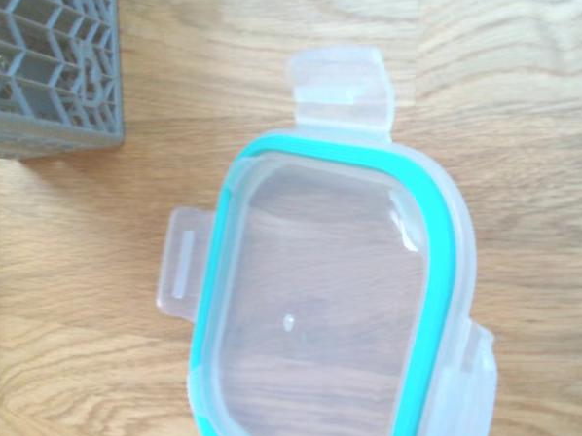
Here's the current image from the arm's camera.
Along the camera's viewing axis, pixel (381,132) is 0.220 m out.
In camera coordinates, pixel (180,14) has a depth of 0.262 m.
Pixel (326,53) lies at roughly 0.230 m from the camera.
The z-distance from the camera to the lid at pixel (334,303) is 0.230 m.
